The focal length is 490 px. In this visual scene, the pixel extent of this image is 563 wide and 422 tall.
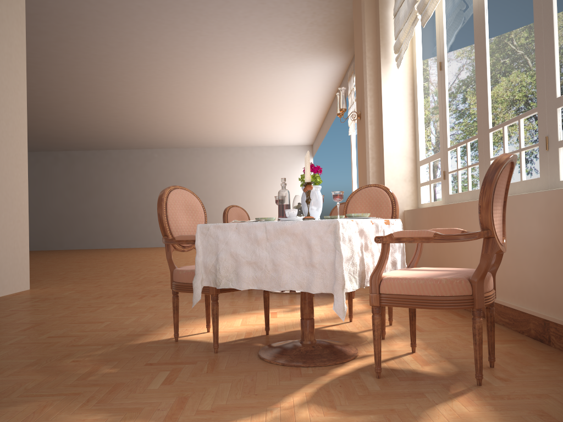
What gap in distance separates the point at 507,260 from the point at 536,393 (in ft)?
4.10

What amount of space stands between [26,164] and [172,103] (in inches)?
293

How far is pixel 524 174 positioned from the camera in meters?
3.03

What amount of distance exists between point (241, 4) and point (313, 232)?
6.20 m

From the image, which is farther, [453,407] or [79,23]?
[79,23]

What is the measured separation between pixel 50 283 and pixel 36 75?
5.87m

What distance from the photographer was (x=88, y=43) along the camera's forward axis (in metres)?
8.60

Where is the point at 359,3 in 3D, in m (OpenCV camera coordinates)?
(0.90, -2.46, 5.62)

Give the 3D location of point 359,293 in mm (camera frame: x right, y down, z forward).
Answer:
(747, 733, 4650)

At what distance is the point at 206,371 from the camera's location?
2.24 m

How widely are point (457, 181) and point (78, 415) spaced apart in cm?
339

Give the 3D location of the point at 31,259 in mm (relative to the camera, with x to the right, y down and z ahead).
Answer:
(-6498, 1111, 12678)

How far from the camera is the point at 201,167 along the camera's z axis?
65.1ft

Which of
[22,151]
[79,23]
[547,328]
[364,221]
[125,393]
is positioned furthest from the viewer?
[79,23]

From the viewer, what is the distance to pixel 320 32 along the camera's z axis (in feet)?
27.5

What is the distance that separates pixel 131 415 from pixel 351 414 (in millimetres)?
773

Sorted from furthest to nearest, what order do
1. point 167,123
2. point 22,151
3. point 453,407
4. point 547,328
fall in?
point 167,123 → point 22,151 → point 547,328 → point 453,407

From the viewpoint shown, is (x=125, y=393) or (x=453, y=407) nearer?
(x=453, y=407)

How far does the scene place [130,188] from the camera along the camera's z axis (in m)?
19.8

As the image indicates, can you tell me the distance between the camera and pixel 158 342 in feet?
9.35

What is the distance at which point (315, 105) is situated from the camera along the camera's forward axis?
529 inches

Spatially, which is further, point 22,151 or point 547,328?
point 22,151

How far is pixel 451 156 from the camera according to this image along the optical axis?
426cm
